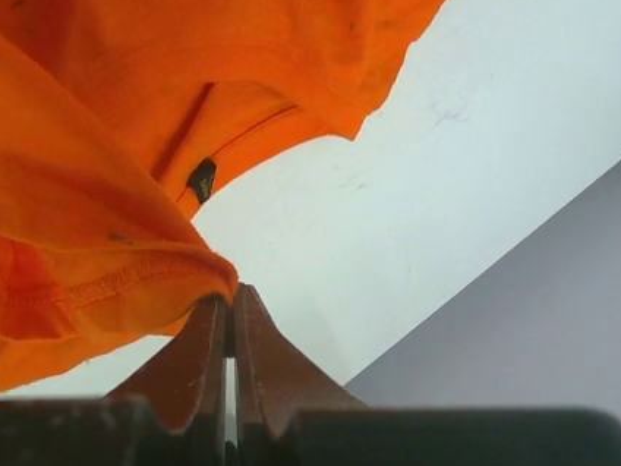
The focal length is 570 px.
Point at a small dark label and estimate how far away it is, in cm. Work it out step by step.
Position in the image: (201, 179)
Endpoints: (196, 195), (208, 158)
Size in the image = √((208 − 196)² + (195 − 158)²) = 39 px
Actual size ≈ 1.9 cm
Depth = focal length × actual size ÷ size in the image = 570 × 1.9 ÷ 39 = 27.8 cm
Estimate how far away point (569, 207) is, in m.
0.56
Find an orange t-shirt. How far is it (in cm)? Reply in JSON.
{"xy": [43, 94], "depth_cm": 16.8}
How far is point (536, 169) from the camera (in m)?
0.45
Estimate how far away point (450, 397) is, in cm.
50.9
